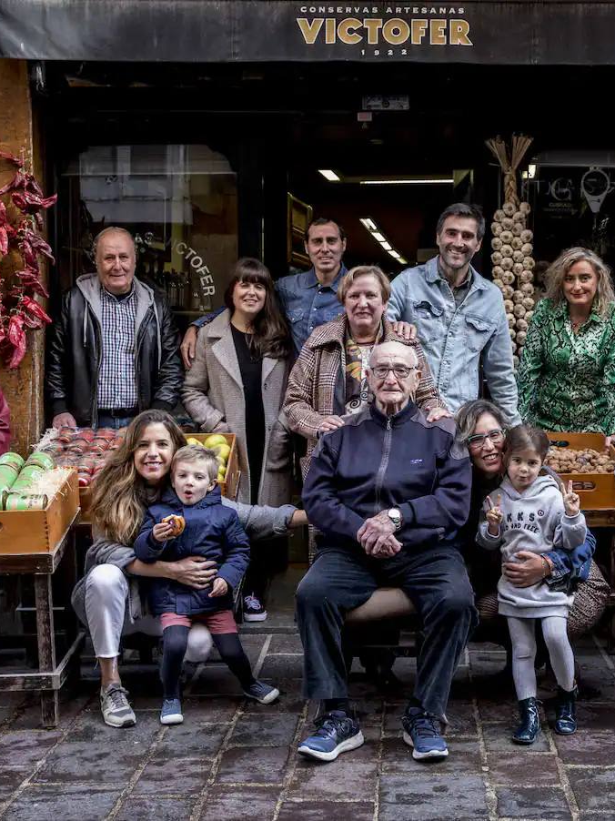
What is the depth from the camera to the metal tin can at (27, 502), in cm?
554.3
